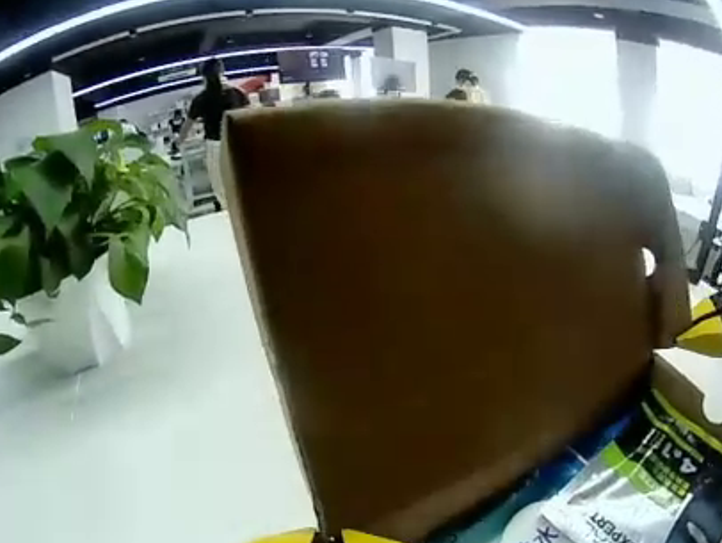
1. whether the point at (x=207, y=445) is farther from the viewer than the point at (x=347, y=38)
Nope.
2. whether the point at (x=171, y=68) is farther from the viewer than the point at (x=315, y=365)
Yep.
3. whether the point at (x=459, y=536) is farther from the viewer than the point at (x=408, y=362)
Yep.
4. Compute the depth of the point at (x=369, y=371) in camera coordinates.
About 12.3 cm.
